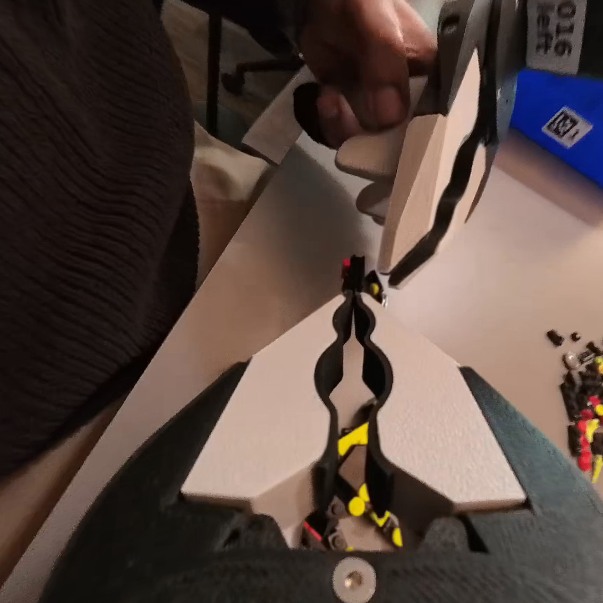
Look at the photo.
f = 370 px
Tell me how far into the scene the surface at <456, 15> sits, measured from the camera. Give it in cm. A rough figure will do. approx. 15 cm
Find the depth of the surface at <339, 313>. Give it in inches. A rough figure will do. approx. 5 in
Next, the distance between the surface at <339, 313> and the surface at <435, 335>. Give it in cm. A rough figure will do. approx. 15 cm
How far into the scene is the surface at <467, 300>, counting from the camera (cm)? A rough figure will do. approx. 27 cm
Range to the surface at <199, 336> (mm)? approx. 204 mm
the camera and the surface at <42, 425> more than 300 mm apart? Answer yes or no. no
